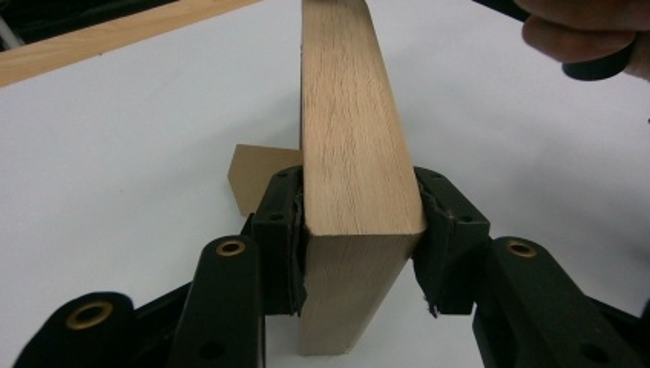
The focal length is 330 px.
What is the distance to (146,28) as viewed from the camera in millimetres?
377

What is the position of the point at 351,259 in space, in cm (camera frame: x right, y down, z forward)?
(0.6, 1.7, 7.7)

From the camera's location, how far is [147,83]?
0.286 m

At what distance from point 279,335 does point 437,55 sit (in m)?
0.310

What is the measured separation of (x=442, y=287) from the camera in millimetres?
68

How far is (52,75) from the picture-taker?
0.928 feet

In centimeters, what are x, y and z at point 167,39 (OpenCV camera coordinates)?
(-15.7, -14.5, 33.1)

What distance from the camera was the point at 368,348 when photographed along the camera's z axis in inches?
6.63

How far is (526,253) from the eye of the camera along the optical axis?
0.204ft

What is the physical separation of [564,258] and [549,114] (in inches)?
5.99

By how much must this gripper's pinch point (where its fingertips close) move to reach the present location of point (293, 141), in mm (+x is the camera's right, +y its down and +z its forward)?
(-34, -34, 143)

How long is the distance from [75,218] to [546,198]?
1.033 feet

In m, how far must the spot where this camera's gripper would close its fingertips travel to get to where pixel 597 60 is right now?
0.138

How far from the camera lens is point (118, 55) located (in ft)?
1.010

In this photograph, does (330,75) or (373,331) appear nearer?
(330,75)

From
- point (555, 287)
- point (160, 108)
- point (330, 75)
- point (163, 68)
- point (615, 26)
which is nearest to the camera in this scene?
point (555, 287)

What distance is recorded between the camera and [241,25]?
0.358 metres

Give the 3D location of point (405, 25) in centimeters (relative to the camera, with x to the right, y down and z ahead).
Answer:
(9.3, -18.5, 38.5)

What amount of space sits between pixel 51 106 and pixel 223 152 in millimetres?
147

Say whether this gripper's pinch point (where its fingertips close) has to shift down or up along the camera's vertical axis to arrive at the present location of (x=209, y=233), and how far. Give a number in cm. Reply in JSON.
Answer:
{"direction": "down", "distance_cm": 2.8}

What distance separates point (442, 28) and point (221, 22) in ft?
0.821

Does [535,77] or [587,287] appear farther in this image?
[535,77]

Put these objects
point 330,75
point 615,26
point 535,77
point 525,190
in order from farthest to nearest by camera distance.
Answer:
point 535,77 > point 525,190 > point 615,26 > point 330,75

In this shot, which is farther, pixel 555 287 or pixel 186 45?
pixel 186 45

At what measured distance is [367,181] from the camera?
0.077 metres

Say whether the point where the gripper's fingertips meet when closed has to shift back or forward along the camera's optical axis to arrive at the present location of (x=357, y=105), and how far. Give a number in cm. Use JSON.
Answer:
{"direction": "back", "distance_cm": 1.9}
